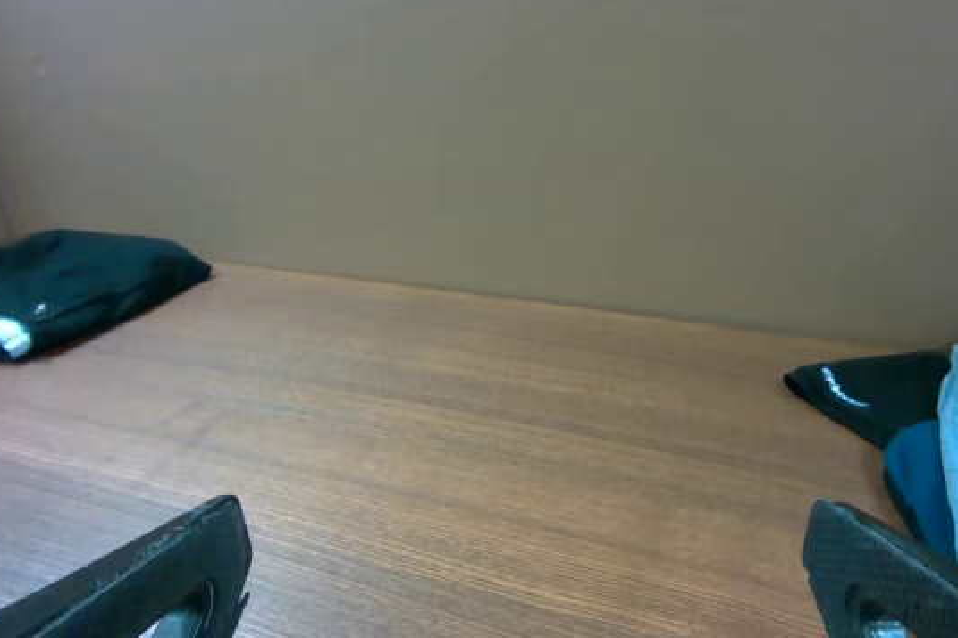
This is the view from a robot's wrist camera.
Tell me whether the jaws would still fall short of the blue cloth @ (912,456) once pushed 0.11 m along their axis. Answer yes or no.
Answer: yes
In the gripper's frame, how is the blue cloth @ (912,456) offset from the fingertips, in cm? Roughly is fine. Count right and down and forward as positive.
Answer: (25, 17, 24)
